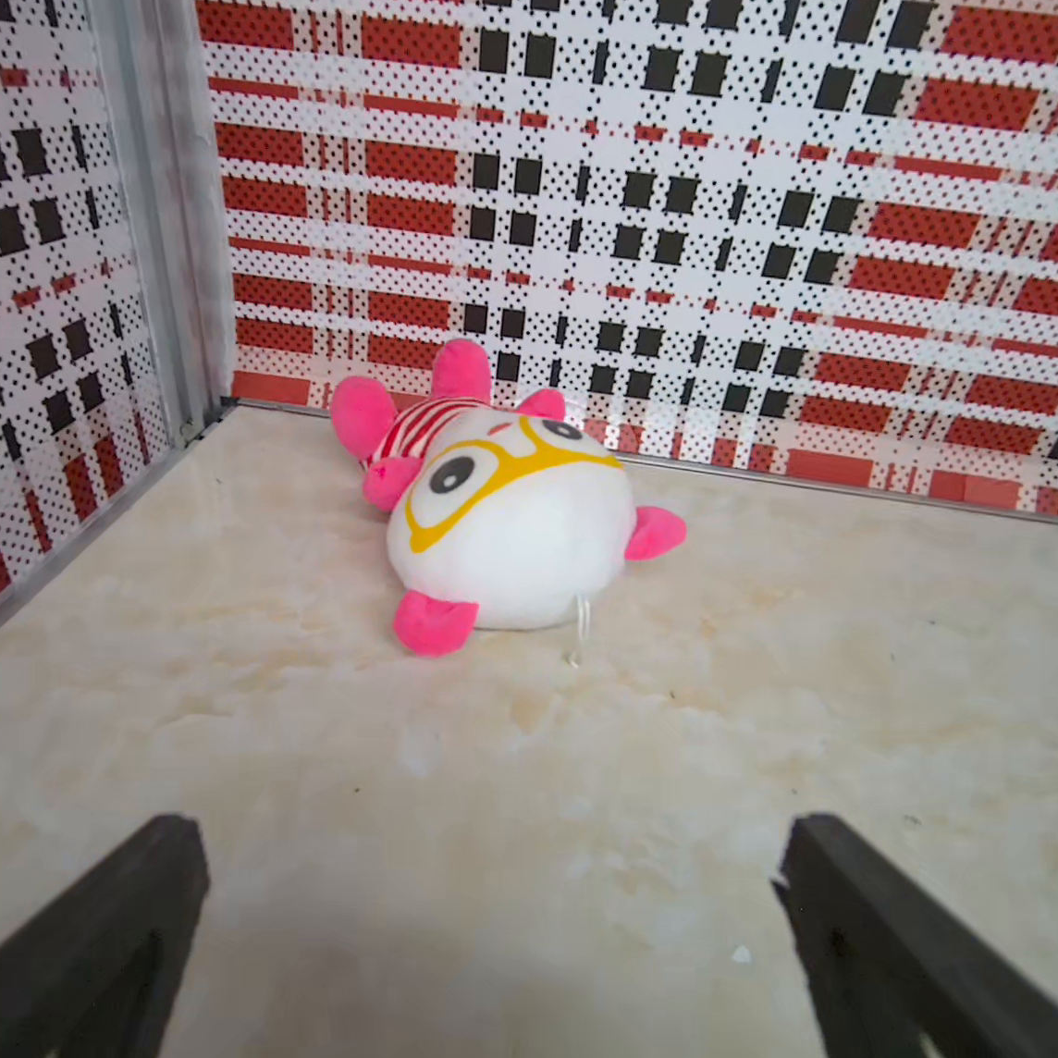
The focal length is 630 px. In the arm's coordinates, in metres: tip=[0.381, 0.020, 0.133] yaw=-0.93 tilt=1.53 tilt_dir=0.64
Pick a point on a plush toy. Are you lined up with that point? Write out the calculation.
Plush toy: at (511, 529)
Where the gripper would land, going straight down: below the picture
Error right in the picture ~ 0.016 m
Error up in the picture ~ 0.170 m
Picture right, in the arm's axes = (cos(yaw), sin(yaw)) = (cos(-0.93), sin(-0.93)) = (0.598, -0.802)
Picture up, in the arm's axes = (-sin(yaw), cos(yaw)) = (0.802, 0.598)
Move = error right * picture right + error up * picture up = 0.016 * (0.598, -0.802) + 0.170 * (0.802, 0.598) = (0.146, 0.089) m
Goal = tip + move = (0.381, 0.020) + (0.146, 0.089) = (0.527, 0.109) m
Distance to move = sqrt(0.146**2 + 0.089**2) = 0.171 m
Lined up (within 0.02 m)? 0.171 >= 0.02, so no
